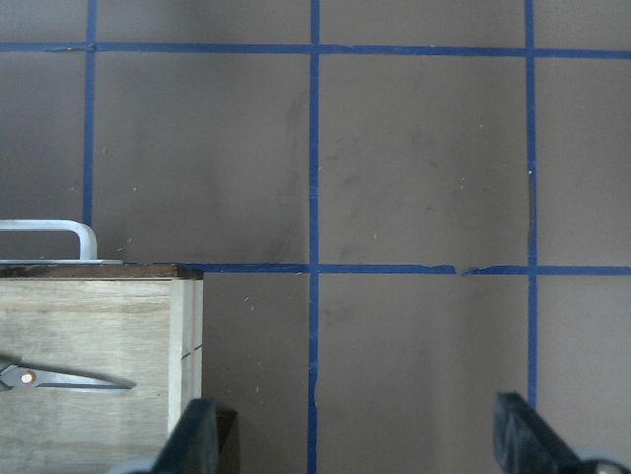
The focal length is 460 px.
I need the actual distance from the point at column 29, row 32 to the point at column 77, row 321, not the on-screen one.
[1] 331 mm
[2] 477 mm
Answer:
1
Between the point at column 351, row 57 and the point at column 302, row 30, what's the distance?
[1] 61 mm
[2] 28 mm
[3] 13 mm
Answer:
1
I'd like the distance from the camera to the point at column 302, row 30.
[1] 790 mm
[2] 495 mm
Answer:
2
